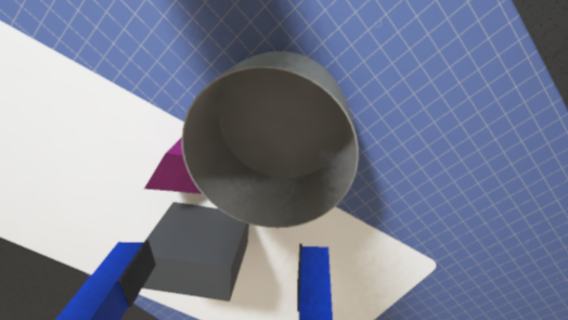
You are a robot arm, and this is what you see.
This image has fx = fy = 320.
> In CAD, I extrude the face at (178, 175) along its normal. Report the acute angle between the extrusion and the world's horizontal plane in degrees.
50 deg
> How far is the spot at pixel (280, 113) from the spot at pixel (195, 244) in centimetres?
14.1 centimeters
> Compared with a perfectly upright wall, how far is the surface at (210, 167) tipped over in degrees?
1 deg
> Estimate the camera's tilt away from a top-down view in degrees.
27 deg
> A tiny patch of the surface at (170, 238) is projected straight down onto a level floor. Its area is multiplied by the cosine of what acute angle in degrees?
90 deg
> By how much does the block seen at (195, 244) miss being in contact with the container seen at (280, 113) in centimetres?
5.3 centimeters
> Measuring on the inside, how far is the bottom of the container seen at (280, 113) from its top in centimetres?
7.1 centimeters
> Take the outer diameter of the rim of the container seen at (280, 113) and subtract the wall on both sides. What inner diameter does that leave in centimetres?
11.8 centimeters
